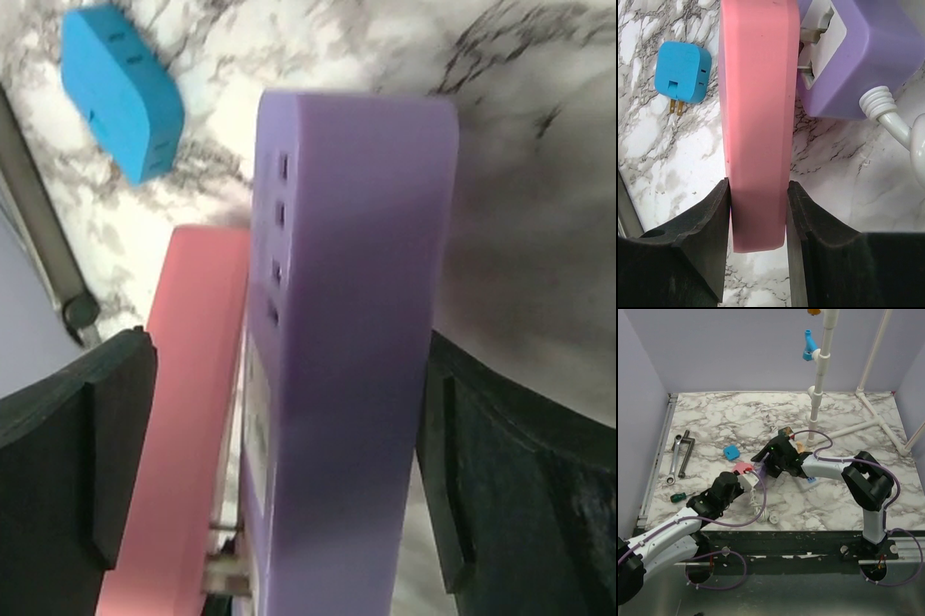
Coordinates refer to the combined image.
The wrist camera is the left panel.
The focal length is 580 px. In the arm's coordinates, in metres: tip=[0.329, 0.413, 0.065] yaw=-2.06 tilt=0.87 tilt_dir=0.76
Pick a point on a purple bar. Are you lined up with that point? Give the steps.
Purple bar: pixel (349, 349)
Where the gripper would land if lowered vertically: (400, 265)
Offset right in the picture ≈ 0.033 m (measured parallel to the ground, though from here the point appears left of the landing spot)
Offset up in the picture ≈ 0.027 m (measured parallel to the ground, though from here the point appears below the landing spot)
Picture right, in the arm's axes = (cos(yaw), sin(yaw)) = (cos(-2.06), sin(-2.06)) = (-0.470, -0.883)
Picture up, in the arm's axes = (-sin(yaw), cos(yaw)) = (0.883, -0.470)
Move = offset right × picture right + offset up × picture up = 0.033 × (-0.470, -0.883) + 0.027 × (0.883, -0.470) = (0.008, -0.042) m
Target = tip + move = (0.329, 0.413) + (0.008, -0.042) = (0.337, 0.371) m
Distance to move = √(0.008² + (-0.042)²) = 0.043 m
Lined up (within 0.02 m)? 0.043 ≥ 0.02, so no
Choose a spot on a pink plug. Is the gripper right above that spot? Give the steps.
Pink plug: pixel (187, 394)
Where the gripper would land if lowered vertically: (400, 265)
Offset right in the picture ≈ -0.022 m
Offset up in the picture ≈ -0.025 m
Picture right, in the arm's axes = (cos(yaw), sin(yaw)) = (cos(-2.06), sin(-2.06)) = (-0.470, -0.883)
Picture up, in the arm's axes = (-sin(yaw), cos(yaw)) = (0.883, -0.470)
Move = offset right × picture right + offset up × picture up = -0.022 × (-0.470, -0.883) + (-0.025) × (0.883, -0.470) = (-0.012, 0.031) m
Target = tip + move = (0.329, 0.413) + (-0.012, 0.031) = (0.317, 0.444) m
Distance to move = √((-0.012)² + 0.031²) = 0.033 m
Lined up (within 0.02 m)? 0.033 ≥ 0.02, so no
